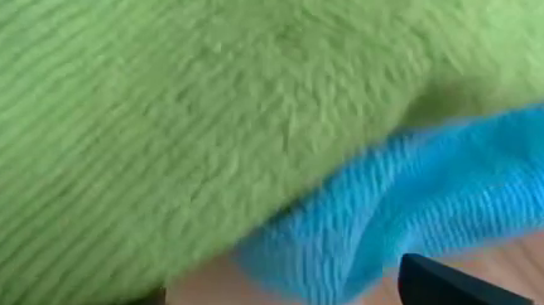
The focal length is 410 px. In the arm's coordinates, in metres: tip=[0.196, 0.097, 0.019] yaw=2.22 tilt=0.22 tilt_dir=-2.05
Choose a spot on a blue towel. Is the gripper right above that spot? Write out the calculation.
Blue towel: at (466, 183)
Spot straight below the gripper: (288, 255)
Gap right in the picture: about 0.058 m
Gap up in the picture: about 0.021 m
Picture right, in the arm's axes = (cos(yaw), sin(yaw)) = (cos(2.22), sin(2.22)) = (-0.605, 0.797)
Picture up, in the arm's axes = (-sin(yaw), cos(yaw)) = (-0.797, -0.605)
Move = gap right * picture right + gap up * picture up = 0.058 * (-0.605, 0.797) + 0.021 * (-0.797, -0.605) = (-0.052, 0.034) m
New position = tip + move = (0.196, 0.097) + (-0.052, 0.034) = (0.144, 0.131) m
Length of the move = sqrt((-0.052)^2 + 0.034^2) = 0.062 m
Lined up (within 0.02 m)? 0.062 >= 0.02, so no
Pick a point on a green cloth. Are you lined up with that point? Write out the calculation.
Green cloth: at (91, 117)
Spot straight below the gripper: (288, 255)
Gap right in the picture: about -0.040 m
Gap up in the picture: about 0.039 m
Picture right, in the arm's axes = (cos(yaw), sin(yaw)) = (cos(2.22), sin(2.22)) = (-0.605, 0.797)
Picture up, in the arm's axes = (-sin(yaw), cos(yaw)) = (-0.797, -0.605)
Move = gap right * picture right + gap up * picture up = -0.040 * (-0.605, 0.797) + 0.039 * (-0.797, -0.605) = (-0.007, -0.055) m
New position = tip + move = (0.196, 0.097) + (-0.007, -0.055) = (0.189, 0.042) m
Length of the move = sqrt((-0.007)^2 + (-0.055)^2) = 0.055 m
Lined up (within 0.02 m)? 0.055 >= 0.02, so no
